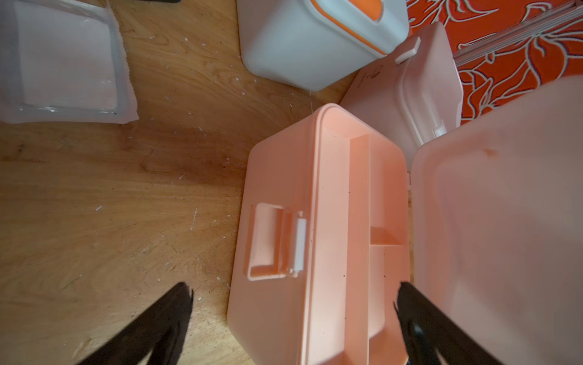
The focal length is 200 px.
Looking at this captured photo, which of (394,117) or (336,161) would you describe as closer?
(336,161)

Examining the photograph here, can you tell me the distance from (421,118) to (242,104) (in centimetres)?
24.1

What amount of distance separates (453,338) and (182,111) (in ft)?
0.833

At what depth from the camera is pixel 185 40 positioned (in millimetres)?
226

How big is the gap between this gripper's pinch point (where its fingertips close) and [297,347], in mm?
71

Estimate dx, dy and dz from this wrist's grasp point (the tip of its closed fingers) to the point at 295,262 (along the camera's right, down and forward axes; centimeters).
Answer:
(0.0, 0.7, 5.0)

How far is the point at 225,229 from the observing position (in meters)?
0.232

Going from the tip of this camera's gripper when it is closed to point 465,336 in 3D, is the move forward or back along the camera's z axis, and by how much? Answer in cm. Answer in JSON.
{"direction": "back", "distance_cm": 3.0}

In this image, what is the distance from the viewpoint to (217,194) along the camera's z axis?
0.758ft

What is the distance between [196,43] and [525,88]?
862mm

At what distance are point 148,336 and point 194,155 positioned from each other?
0.177 m

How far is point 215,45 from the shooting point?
0.812 feet

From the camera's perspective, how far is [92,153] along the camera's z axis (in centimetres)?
16.8

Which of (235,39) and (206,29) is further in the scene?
(235,39)

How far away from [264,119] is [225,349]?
25.7cm

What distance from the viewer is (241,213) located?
0.791ft

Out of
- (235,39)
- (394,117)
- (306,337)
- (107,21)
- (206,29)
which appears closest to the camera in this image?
(306,337)

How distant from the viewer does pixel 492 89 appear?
645 mm

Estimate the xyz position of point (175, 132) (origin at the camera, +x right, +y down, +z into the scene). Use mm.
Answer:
(-123, -43, 210)

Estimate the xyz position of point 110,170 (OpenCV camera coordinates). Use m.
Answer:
(-0.158, -0.005, 0.175)

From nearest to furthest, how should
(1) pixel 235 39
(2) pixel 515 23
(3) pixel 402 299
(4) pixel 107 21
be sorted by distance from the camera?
1. (3) pixel 402 299
2. (4) pixel 107 21
3. (1) pixel 235 39
4. (2) pixel 515 23

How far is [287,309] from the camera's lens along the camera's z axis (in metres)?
0.151

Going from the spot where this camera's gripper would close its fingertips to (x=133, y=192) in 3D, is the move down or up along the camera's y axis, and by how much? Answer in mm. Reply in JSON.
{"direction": "up", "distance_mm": 37}

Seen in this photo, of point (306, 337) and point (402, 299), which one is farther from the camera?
point (306, 337)

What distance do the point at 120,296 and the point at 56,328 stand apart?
3.6cm

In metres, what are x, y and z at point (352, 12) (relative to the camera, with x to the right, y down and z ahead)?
(0.052, -0.138, 0.184)

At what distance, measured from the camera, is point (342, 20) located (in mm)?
189
